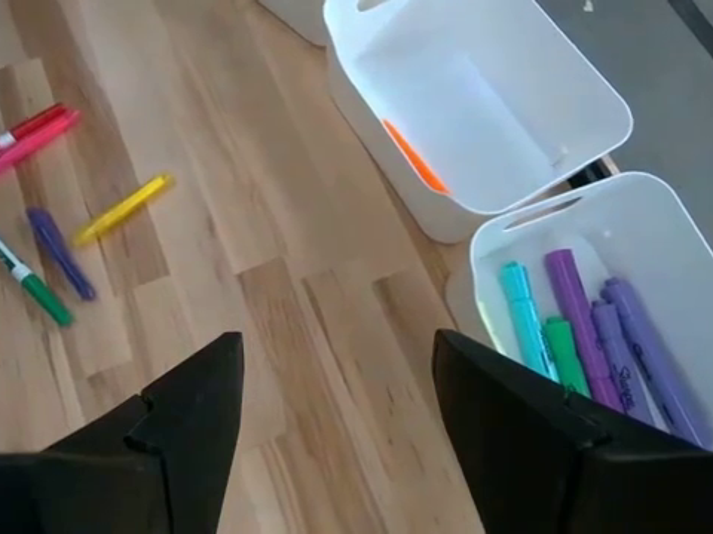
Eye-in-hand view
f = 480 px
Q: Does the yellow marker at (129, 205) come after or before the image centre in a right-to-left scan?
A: After.
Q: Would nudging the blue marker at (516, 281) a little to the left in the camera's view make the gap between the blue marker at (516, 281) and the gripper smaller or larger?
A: Smaller.
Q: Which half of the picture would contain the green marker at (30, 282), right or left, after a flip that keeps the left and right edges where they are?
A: Left.
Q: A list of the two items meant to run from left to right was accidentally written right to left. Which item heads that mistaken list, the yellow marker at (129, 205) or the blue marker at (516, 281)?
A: The blue marker.
